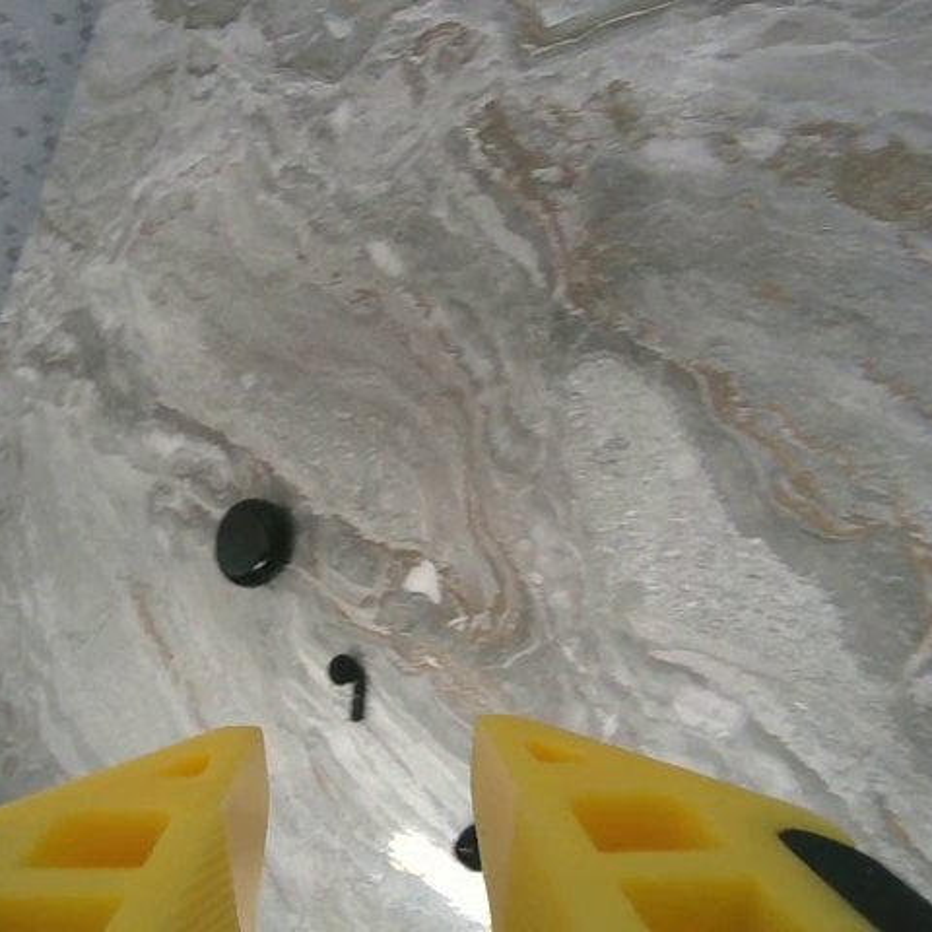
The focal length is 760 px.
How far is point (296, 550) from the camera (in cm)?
41.5
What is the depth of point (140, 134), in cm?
60.6
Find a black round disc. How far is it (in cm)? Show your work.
Pixel: (255, 529)
Opposite edges: (254, 499), (254, 585)
Apparent size = 585 - 499 = 86 px
Real size ≈ 4.6 cm
Distance from the camera = focal length × real size / apparent size = 760 × 4.6 / 86 = 40.7 cm
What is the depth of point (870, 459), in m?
0.260
